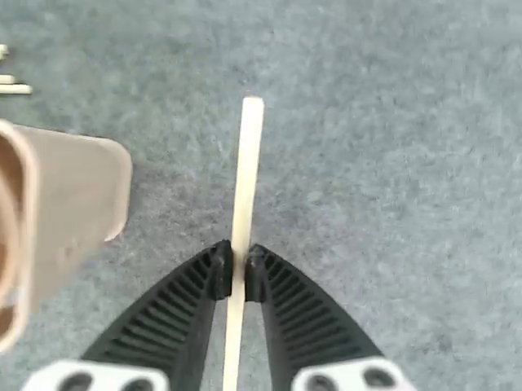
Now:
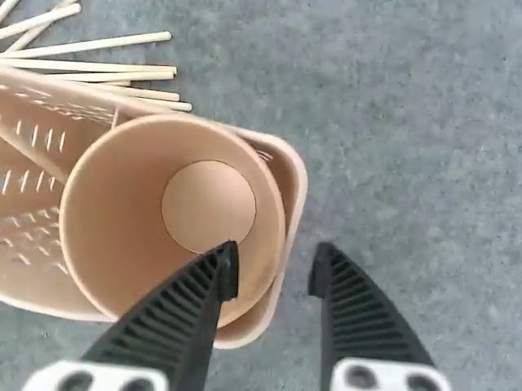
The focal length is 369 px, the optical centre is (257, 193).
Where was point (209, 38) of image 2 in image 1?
[39, 9]
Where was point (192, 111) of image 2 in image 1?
[33, 93]
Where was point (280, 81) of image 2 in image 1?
[130, 50]
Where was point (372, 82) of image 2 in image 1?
[232, 43]
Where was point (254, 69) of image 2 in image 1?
[98, 39]
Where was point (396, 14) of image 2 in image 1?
out of view
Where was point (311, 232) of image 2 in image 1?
[188, 211]
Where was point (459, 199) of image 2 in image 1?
[337, 159]
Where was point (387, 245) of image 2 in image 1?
[270, 214]
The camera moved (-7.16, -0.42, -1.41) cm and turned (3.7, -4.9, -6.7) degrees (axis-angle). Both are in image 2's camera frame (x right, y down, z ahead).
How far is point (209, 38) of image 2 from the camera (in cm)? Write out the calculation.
In image 1: (39, 9)
Lens distortion: small
Without the rotation = (39, 9) rotated by (-3.7, 4.9, 6.7) degrees = (105, 24)
Shift in x = 105 - 209 = -104 px
Pixels from centre = 105 - 257 = -152 px
Depth = (focal length * move right - pixels from centre * move ahead) / shift = (369 * (-7.16) - (-152) * (-1.41)) / (-104) = (-2642.04 - 214.32) / (-104) = -2856.36 / (-104) = 27.5 cm
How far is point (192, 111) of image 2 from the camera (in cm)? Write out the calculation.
In image 1: (33, 93)
Lens distortion: small
Without the rotation = (33, 93) rotated by (-3.7, 4.9, 6.7) degrees = (88, 100)
Shift in x = 88 - 192 = -104 px
Pixels from centre = 88 - 257 = -169 px
Depth = (focal length * move right - pixels from centre * move ahead) / shift = (369 * (-7.16) - (-169) * (-1.41)) / (-104) = (-2642.04 - 238.29) / (-104) = -2880.33 / (-104) = 27.7 cm
